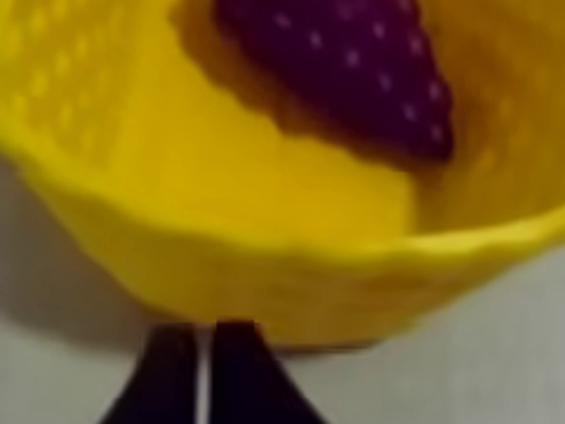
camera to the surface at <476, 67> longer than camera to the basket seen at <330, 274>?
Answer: yep
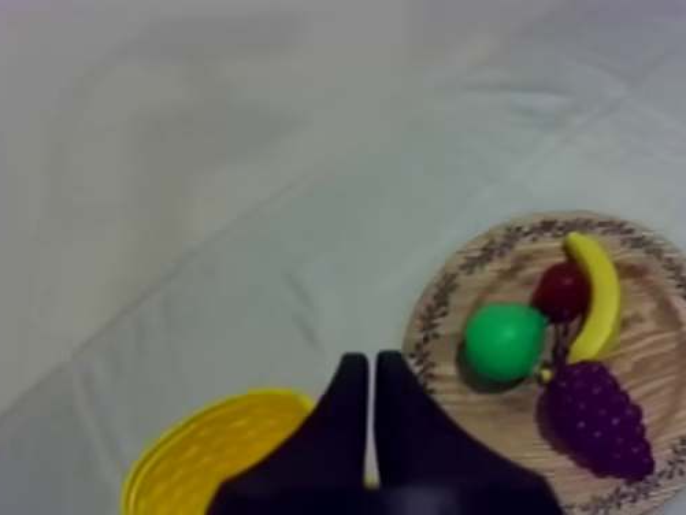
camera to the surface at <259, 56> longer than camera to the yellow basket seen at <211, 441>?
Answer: yep
